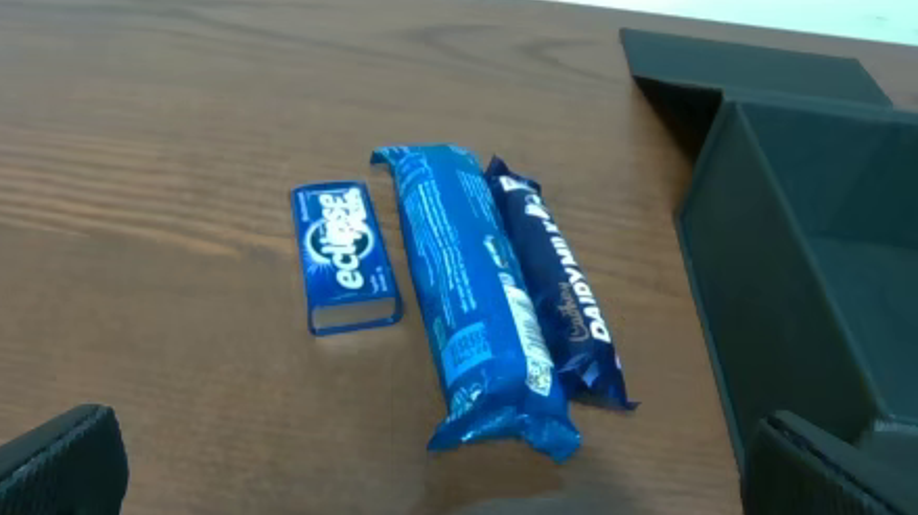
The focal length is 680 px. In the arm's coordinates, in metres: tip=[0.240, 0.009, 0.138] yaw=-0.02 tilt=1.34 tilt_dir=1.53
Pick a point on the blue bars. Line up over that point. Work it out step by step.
Blue bars: pixel (477, 300)
Spot straight below the gripper: below the picture
Error right in the picture ≈ 0.029 m
Error up in the picture ≈ 0.129 m
Picture right, in the arm's axes = (cos(yaw), sin(yaw)) = (cos(-0.02), sin(-0.02)) = (1.000, -0.020)
Picture up, in the arm's axes = (-sin(yaw), cos(yaw)) = (0.020, 1.000)
Move = error right × picture right + error up × picture up = 0.029 × (1.000, -0.020) + 0.129 × (0.020, 1.000) = (0.032, 0.128) m
New position = tip + move = (0.240, 0.009) + (0.032, 0.128) = (0.272, 0.137) m
Length of the move = √(0.032² + 0.128²) = 0.132 m
Lined up before the move (within 0.02 m)? 0.132 ≥ 0.02, so no
